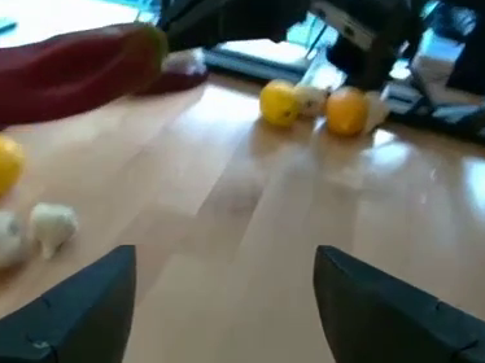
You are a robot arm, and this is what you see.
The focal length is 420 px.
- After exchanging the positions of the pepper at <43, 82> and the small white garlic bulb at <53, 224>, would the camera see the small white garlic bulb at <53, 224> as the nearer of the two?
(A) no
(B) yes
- B
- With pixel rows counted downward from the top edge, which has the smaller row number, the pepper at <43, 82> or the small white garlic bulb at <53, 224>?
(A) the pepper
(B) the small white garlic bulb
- A
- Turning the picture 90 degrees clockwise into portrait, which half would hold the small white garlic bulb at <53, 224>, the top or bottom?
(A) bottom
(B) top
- B
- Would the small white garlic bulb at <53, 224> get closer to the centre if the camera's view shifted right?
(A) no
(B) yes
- A
